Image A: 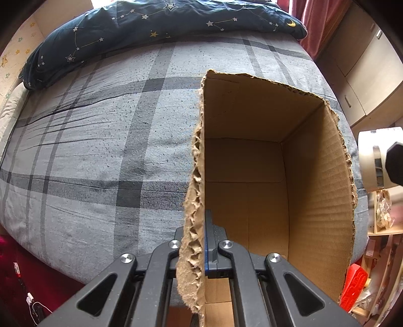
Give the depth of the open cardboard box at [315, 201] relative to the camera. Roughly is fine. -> 16 centimetres
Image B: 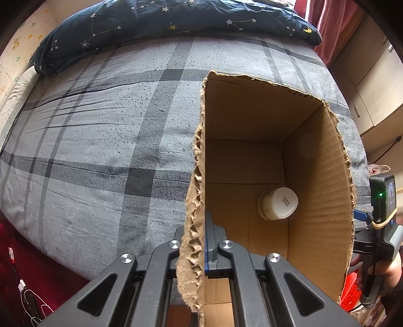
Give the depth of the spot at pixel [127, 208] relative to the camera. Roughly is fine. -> 24 centimetres
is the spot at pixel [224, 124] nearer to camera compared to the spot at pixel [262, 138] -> yes
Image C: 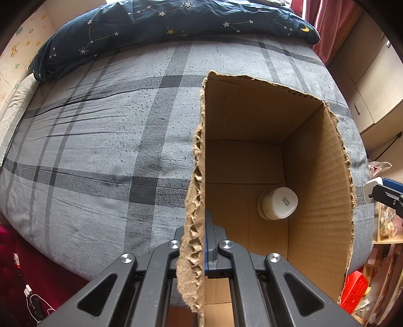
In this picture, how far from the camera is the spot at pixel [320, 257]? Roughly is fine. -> 13 centimetres
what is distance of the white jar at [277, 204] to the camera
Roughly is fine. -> 18 centimetres
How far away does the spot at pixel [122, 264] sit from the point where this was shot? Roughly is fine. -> 6 centimetres
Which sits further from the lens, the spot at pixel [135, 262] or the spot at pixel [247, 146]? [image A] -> the spot at pixel [247, 146]
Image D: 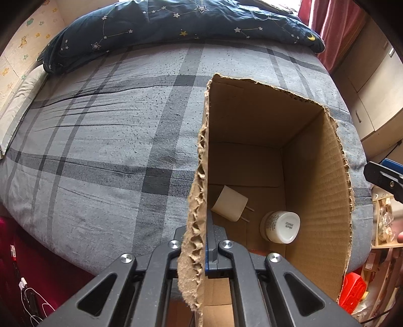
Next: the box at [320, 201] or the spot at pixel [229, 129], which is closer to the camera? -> the box at [320, 201]
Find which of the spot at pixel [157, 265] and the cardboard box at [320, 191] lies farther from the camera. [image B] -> the cardboard box at [320, 191]
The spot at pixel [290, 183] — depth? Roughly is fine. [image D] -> 22 centimetres
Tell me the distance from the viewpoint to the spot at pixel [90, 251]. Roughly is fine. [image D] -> 20 centimetres
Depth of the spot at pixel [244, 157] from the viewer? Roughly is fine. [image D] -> 24 centimetres
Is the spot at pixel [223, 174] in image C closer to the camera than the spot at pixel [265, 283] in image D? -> no
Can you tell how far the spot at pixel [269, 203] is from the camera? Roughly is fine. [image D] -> 22 centimetres
